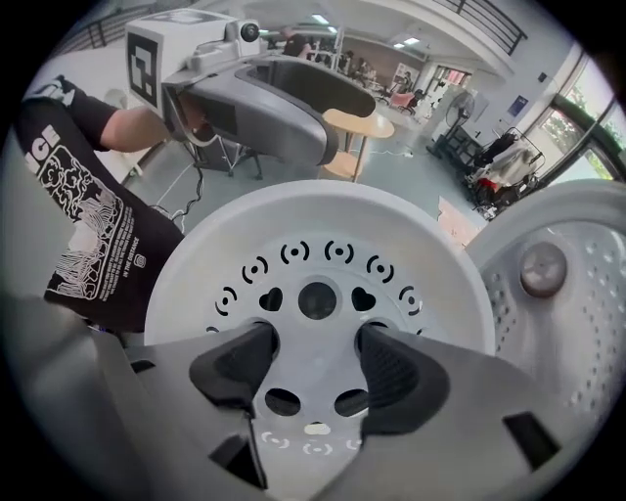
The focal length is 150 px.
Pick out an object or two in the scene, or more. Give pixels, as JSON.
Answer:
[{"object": "steamer tray", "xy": [323, 217]}]

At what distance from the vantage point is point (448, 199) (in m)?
2.065
